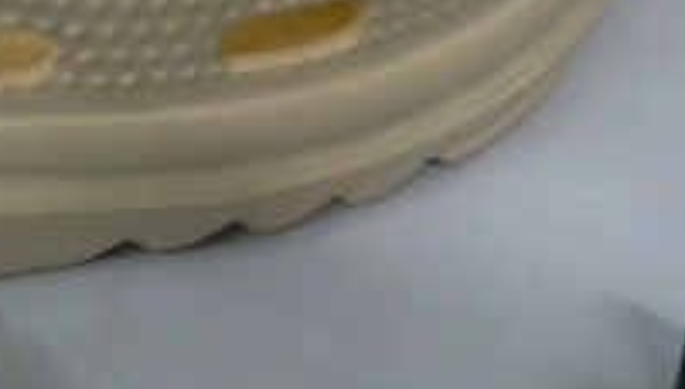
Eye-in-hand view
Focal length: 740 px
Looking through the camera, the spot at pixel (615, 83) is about 13.6 centimeters away.
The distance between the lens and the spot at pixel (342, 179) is 10.7 centimeters.
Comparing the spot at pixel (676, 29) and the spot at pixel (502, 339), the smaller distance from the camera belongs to the spot at pixel (502, 339).
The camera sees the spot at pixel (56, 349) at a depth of 9.9 centimeters.
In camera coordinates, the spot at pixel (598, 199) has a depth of 12.4 centimeters.
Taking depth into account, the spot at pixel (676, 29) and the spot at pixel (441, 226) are 6.2 centimeters apart.
